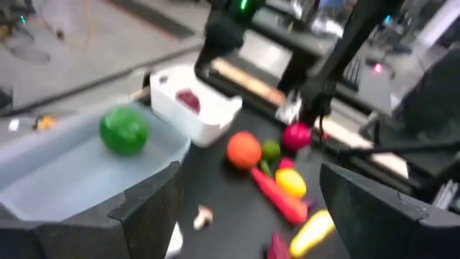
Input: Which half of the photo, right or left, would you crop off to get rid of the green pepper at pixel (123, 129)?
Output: Left
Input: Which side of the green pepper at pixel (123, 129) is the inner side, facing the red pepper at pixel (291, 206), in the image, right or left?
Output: Right
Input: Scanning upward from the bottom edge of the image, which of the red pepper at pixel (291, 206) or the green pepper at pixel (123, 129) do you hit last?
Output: The green pepper
